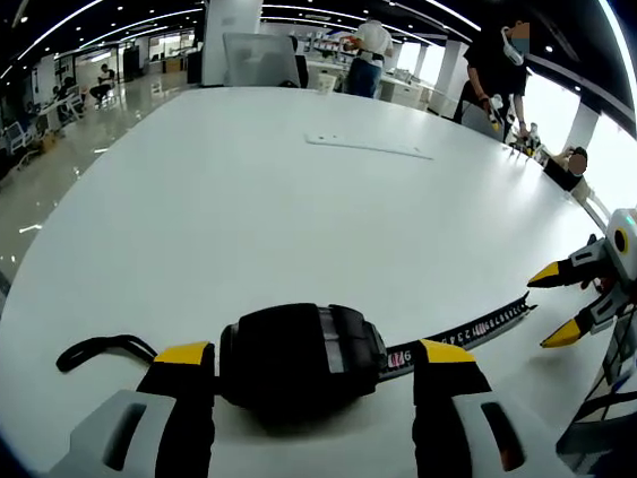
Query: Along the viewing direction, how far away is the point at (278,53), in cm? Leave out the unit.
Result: 95.7
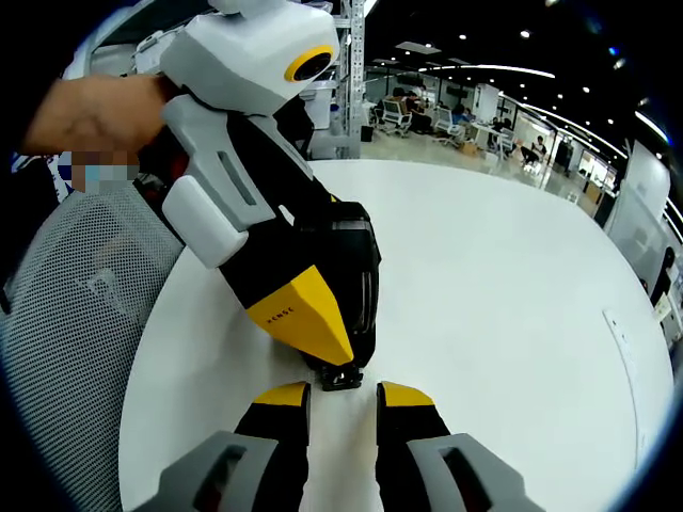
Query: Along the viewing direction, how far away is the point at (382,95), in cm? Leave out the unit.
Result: 383.4
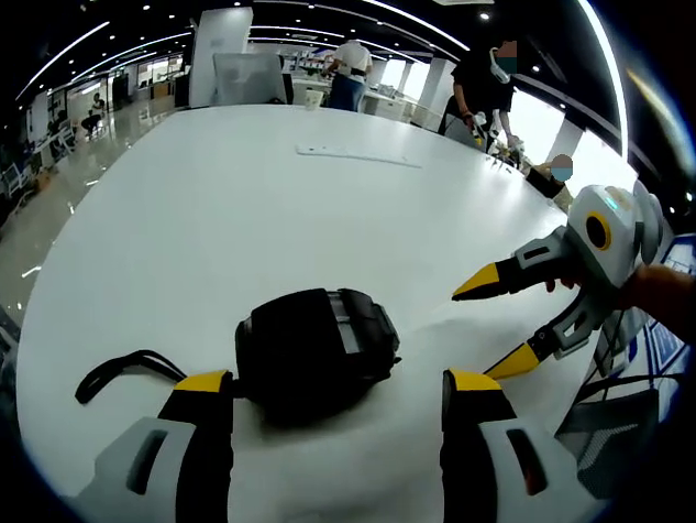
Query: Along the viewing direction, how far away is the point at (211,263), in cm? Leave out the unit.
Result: 20.4
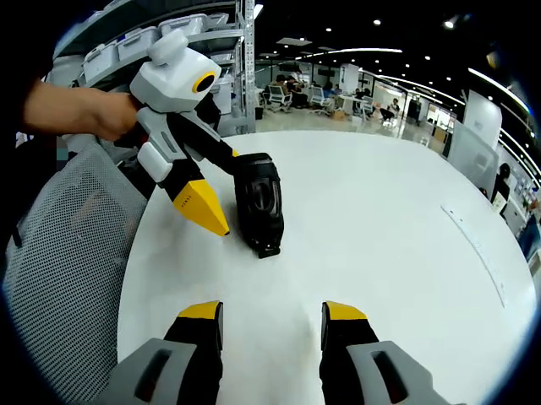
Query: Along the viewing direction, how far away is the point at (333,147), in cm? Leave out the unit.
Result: 44.6
